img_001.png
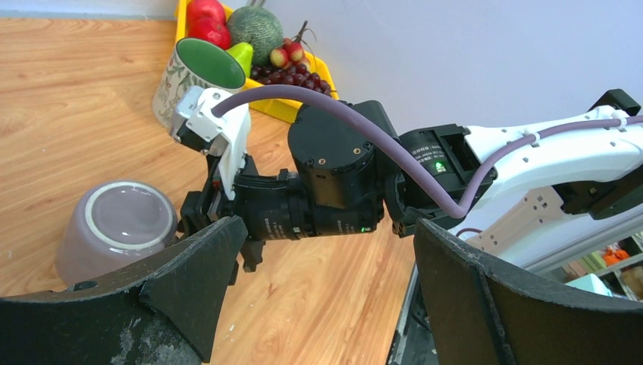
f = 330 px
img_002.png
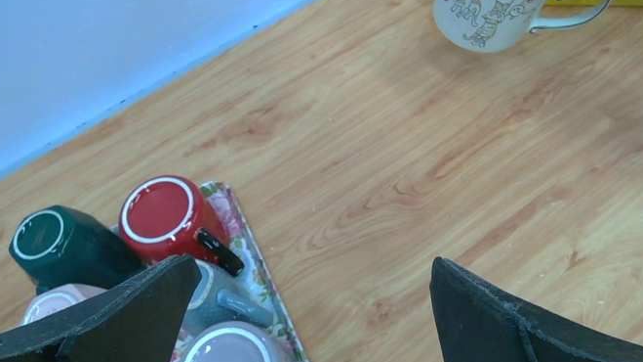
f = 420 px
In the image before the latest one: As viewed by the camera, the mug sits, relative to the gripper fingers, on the left.
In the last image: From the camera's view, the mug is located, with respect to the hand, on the right.
